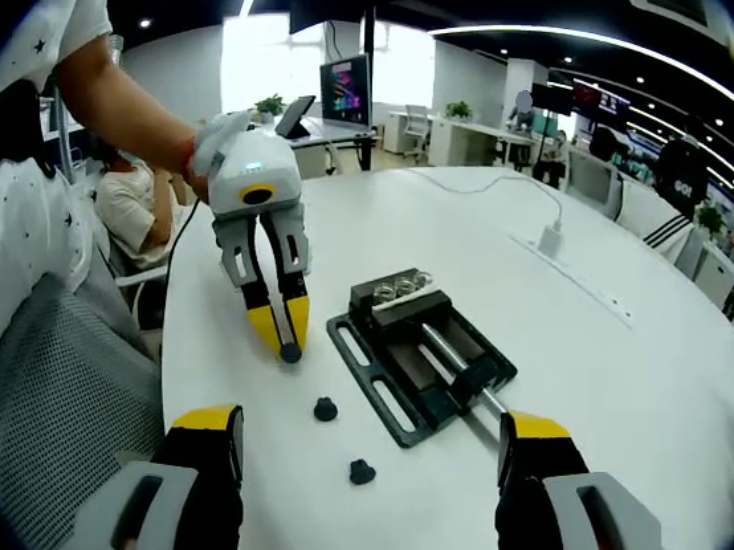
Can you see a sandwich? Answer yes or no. No
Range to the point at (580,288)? About 0.35 m
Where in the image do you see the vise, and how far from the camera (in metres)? (423,354), 0.23 m
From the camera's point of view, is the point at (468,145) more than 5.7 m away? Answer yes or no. No
